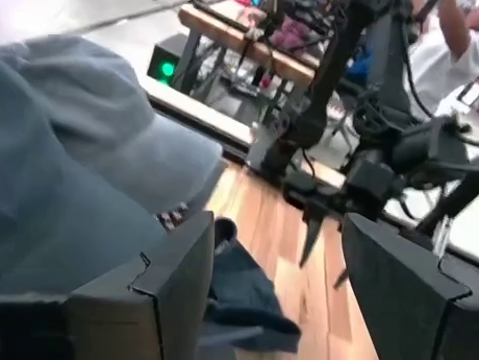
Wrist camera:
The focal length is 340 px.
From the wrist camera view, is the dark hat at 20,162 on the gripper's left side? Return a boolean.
True
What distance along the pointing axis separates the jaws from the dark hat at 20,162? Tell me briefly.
Roughly 6.3 cm ahead of the tips.
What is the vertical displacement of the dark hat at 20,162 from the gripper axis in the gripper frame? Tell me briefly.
Move 0.4 cm up.
